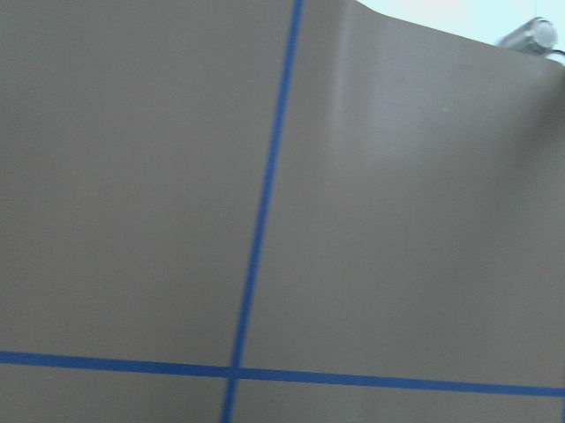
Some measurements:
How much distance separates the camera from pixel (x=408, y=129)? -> 18.1in
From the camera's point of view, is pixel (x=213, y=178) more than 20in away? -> no
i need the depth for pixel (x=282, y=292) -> 16.1in
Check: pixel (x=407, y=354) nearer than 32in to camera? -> yes
